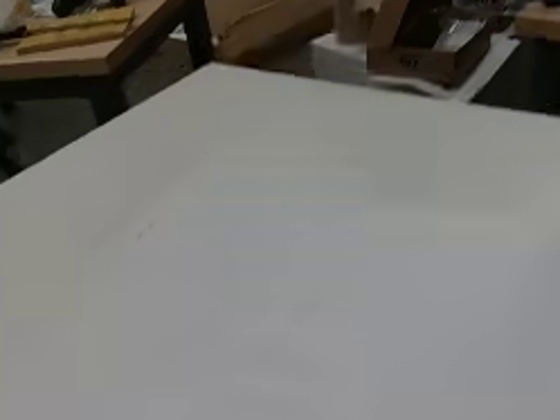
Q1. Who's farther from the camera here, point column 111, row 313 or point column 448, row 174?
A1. That would be point column 448, row 174.

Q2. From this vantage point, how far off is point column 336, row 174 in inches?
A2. Roughly 20.4in.

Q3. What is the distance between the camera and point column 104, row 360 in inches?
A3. Estimated at 15.5in.

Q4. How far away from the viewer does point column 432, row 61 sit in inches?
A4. Depth: 53.0in.

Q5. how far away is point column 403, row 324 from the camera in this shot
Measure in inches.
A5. Its depth is about 14.9in.

